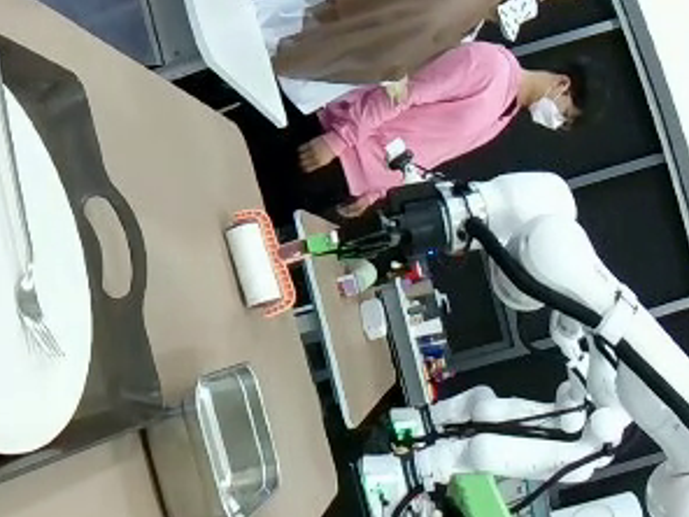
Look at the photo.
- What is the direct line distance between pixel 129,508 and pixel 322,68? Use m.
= 1.727
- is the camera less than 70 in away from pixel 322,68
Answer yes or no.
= No
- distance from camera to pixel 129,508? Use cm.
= 59.1
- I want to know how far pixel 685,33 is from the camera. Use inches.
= 175.0
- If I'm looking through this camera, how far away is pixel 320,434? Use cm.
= 125.0
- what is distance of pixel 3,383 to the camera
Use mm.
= 450
